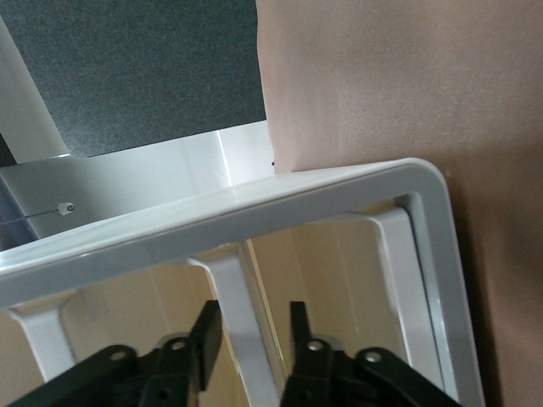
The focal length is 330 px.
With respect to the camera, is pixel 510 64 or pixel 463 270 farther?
pixel 463 270

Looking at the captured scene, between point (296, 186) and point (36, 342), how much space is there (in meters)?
0.104

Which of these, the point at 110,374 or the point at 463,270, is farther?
the point at 463,270

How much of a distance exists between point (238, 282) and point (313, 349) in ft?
0.117

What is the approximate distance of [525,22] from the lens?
0.288 feet

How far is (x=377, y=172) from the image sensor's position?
0.113 m

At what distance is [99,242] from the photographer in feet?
0.350

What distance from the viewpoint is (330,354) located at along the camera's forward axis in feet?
0.377

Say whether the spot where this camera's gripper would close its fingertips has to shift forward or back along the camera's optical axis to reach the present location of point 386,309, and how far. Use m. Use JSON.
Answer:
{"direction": "back", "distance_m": 0.023}

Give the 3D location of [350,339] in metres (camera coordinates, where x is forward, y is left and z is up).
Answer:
(0.294, -0.069, -0.119)

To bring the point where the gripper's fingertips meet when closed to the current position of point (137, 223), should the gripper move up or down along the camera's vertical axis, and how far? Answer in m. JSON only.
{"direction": "up", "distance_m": 0.056}

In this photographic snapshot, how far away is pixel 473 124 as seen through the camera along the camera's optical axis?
113mm

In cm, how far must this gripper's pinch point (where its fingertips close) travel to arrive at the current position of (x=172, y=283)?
6.0

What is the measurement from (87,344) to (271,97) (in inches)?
16.25

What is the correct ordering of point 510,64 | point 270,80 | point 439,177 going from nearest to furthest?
point 510,64, point 439,177, point 270,80

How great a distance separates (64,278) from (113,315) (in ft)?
0.168

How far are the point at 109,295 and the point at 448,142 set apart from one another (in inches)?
6.14

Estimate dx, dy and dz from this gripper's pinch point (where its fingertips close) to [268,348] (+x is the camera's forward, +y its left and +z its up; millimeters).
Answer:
(-41, -8, 9)

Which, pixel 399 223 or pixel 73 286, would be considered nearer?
pixel 73 286

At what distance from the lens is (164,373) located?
0.324 feet

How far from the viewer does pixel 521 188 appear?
0.100m

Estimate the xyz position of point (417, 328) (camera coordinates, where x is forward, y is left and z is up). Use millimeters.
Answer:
(131, -58, -49)

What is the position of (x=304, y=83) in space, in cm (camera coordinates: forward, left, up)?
(30.0, -2.7, 11.3)

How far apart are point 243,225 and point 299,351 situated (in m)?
0.050

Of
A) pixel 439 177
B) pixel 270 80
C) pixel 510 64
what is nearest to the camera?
pixel 510 64

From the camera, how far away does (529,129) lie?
9.3 centimetres

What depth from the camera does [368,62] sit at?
17.5 cm
